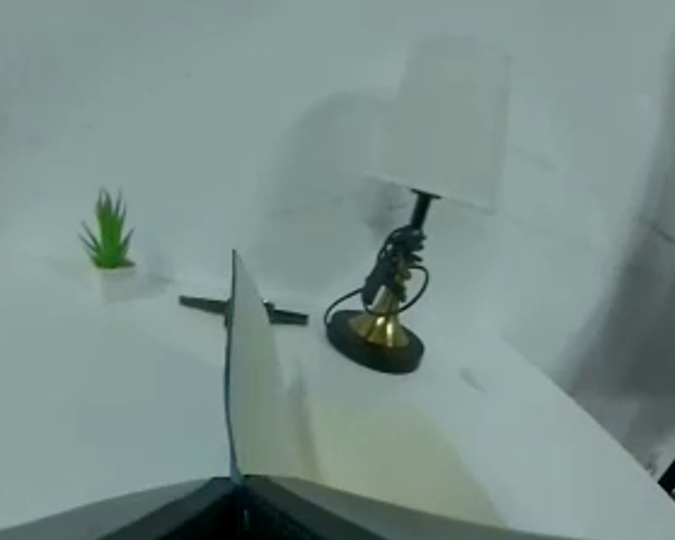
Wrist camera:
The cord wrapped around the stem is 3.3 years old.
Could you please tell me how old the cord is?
3.3 years old
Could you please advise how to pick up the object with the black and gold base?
Grip it firmly by its stem, keeping clear of the shade and the loose cord.
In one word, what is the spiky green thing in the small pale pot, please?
Plant
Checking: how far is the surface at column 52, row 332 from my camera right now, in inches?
About 11.9 in.
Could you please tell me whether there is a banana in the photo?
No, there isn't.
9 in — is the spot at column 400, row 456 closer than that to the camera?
No.
